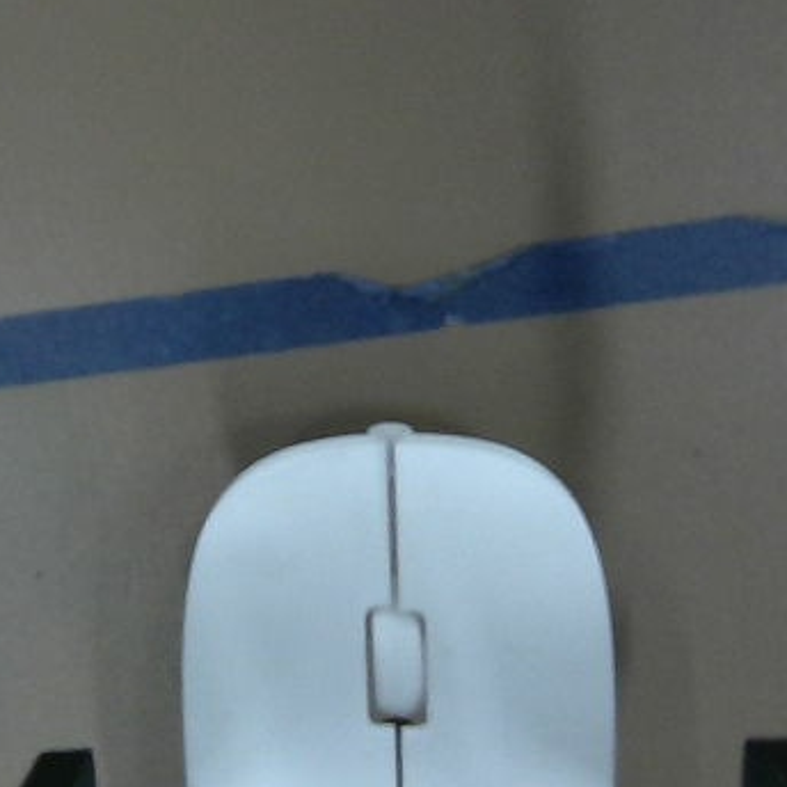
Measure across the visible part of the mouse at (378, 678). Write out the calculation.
True span: about 5.6 cm
Endpoints: (184, 678), (614, 678)
Apparent span = 614 - 184 = 430 px
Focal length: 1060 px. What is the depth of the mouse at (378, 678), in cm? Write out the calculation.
Distance = focal length * true span / apparent span = 1060 * 5.6 / 430 = 13.8 cm
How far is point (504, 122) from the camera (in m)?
0.137
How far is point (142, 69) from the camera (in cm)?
13.6
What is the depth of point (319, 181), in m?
0.140
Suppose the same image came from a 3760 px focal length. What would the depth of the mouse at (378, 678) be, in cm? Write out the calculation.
Distance = focal length * true span / apparent span = 3760 * 5.6 / 430 = 49.0 cm
